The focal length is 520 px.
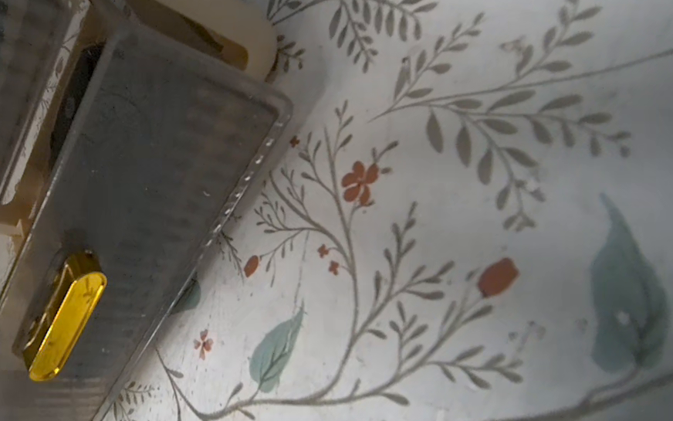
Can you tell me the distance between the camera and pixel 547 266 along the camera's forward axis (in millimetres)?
132

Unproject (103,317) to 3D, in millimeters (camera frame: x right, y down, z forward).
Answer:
(-83, 36, 172)

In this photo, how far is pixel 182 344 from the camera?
0.677 feet

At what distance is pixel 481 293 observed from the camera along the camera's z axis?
14.0cm

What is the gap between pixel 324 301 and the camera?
166 millimetres

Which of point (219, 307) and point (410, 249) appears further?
point (219, 307)

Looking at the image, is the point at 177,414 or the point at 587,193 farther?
the point at 177,414

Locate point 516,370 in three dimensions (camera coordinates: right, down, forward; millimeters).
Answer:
(37, 33, 132)

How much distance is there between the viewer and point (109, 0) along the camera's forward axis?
0.131 meters

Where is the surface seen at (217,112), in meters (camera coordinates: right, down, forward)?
(-0.037, -0.028, 0.154)

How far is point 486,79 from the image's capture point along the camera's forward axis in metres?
0.150

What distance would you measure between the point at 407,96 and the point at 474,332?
0.065m

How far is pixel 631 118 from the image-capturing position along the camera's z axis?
129 millimetres

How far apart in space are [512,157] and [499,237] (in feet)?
0.060

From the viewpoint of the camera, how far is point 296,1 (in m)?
0.201

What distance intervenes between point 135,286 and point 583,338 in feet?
0.422

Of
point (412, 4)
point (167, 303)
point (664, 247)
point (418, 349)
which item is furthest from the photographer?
point (167, 303)

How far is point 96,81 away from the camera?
0.127 m

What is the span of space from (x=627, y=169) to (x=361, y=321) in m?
0.070

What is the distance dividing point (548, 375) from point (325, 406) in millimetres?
61

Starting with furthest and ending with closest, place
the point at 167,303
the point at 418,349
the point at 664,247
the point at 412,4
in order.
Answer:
the point at 167,303, the point at 412,4, the point at 418,349, the point at 664,247

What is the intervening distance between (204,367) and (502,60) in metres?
0.137

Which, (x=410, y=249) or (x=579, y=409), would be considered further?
(x=410, y=249)
